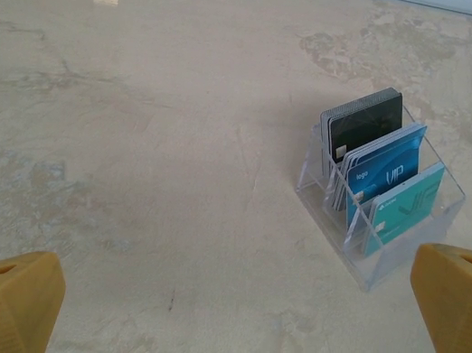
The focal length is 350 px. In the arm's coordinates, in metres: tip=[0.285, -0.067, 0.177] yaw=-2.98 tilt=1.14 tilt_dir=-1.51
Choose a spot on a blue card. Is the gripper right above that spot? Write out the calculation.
Blue card: at (391, 163)
Where the gripper would land: (172, 348)
Gap right in the image ~ 0.153 m
Gap up in the image ~ 0.125 m
Image right, in the arm's axes = (cos(yaw), sin(yaw)) = (cos(-2.98), sin(-2.98)) = (-0.987, -0.161)
Image up, in the arm's axes = (-sin(yaw), cos(yaw)) = (0.161, -0.987)
Move = gap right * image right + gap up * image up = 0.153 * (-0.987, -0.161) + 0.125 * (0.161, -0.987) = (-0.131, -0.148) m
Target = tip + move = (0.285, -0.067) + (-0.131, -0.148) = (0.154, -0.215) m
Distance to move = sqrt((-0.131)**2 + (-0.148)**2) = 0.198 m
Lined up (within 0.02 m)? 0.198 >= 0.02, so no
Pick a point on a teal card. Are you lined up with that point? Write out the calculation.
Teal card: at (403, 206)
Where the gripper would land: (172, 348)
Gap right in the image ~ 0.165 m
Gap up in the image ~ 0.096 m
Image right, in the arm's axes = (cos(yaw), sin(yaw)) = (cos(-2.98), sin(-2.98)) = (-0.987, -0.161)
Image up, in the arm's axes = (-sin(yaw), cos(yaw)) = (0.161, -0.987)
Move = gap right * image right + gap up * image up = 0.165 * (-0.987, -0.161) + 0.096 * (0.161, -0.987) = (-0.147, -0.121) m
Target = tip + move = (0.285, -0.067) + (-0.147, -0.121) = (0.138, -0.188) m
Distance to move = sqrt((-0.147)**2 + (-0.121)**2) = 0.190 m
Lined up (within 0.02 m)? 0.190 >= 0.02, so no
